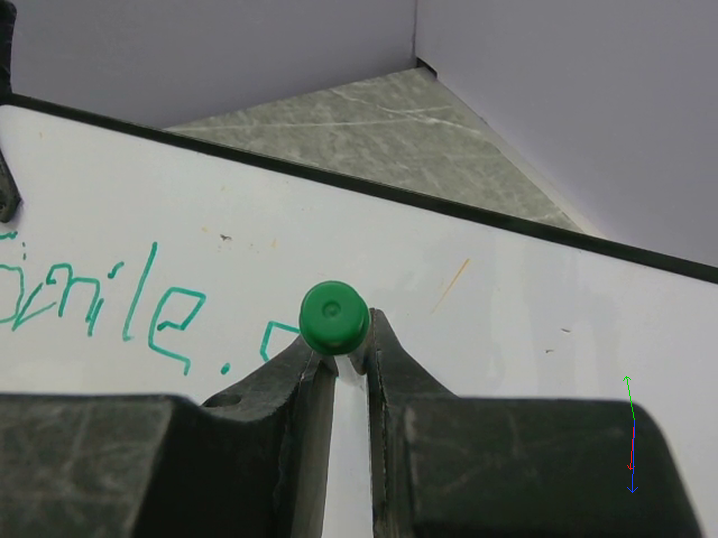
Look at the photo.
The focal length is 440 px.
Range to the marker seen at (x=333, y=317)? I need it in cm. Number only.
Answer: 9.8
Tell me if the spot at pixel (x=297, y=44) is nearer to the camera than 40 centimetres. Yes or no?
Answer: No
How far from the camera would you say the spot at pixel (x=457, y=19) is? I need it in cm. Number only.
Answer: 57.7
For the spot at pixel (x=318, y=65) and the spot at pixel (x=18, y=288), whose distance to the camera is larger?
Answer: spot at pixel (x=318, y=65)
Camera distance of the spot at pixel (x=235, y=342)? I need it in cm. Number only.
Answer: 19.3
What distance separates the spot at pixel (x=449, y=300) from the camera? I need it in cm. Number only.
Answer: 17.6
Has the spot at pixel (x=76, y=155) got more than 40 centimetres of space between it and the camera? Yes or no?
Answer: No
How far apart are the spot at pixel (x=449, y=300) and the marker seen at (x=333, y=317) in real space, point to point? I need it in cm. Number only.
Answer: 8.8
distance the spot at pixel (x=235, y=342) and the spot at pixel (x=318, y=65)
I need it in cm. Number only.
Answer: 56.4
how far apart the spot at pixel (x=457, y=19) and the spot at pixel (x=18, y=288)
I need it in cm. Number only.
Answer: 57.3
